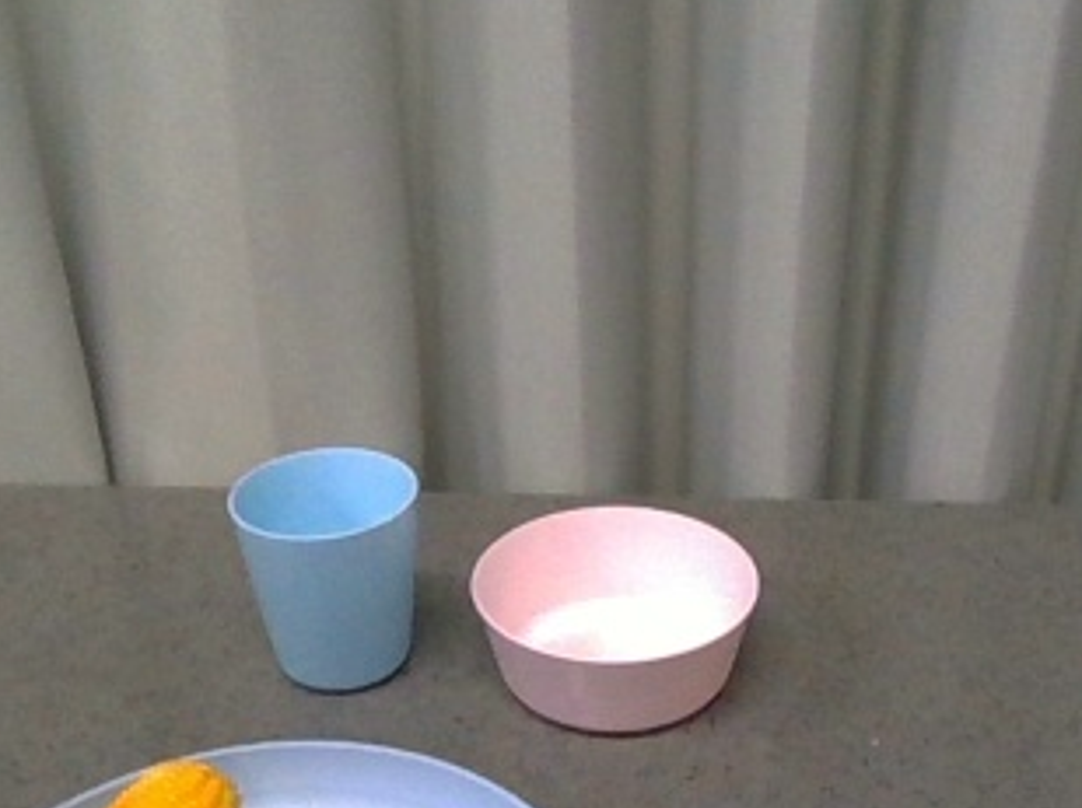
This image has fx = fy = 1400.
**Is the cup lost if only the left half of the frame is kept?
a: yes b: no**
b

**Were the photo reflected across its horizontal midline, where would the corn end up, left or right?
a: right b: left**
b

